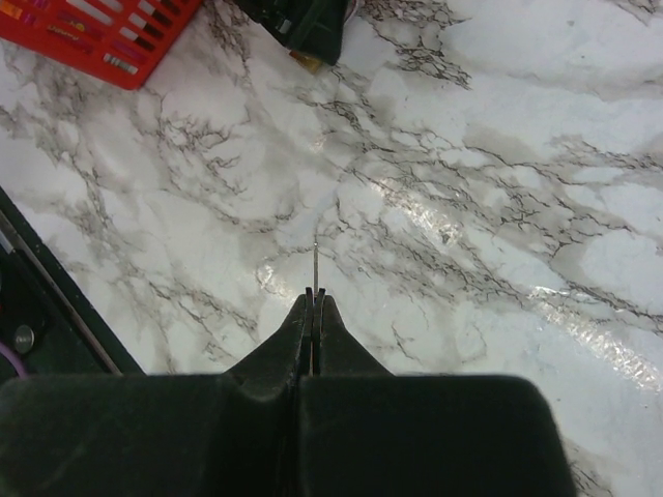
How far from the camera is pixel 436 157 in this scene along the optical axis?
0.32 metres

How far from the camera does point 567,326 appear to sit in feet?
0.90

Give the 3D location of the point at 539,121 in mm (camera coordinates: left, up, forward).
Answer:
(-149, 94, 293)

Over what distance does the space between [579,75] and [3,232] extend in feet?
2.00

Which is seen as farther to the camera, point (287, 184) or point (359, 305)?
point (287, 184)

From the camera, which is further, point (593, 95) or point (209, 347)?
point (209, 347)

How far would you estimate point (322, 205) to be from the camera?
1.126 ft

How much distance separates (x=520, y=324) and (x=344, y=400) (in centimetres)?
28.5

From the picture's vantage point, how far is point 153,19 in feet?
1.22

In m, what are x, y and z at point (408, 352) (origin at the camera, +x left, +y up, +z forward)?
(-0.056, -0.077, 0.308)

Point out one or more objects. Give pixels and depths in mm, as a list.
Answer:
- key (315, 271): 334 mm

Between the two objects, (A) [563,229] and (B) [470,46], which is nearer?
(A) [563,229]

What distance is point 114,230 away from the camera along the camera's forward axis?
41.8cm

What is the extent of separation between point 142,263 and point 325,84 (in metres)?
0.25

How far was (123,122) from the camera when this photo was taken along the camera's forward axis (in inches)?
16.86

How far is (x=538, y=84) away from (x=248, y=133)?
243 millimetres

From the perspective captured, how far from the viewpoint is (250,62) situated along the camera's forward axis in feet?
1.25

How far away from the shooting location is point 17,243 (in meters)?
0.47
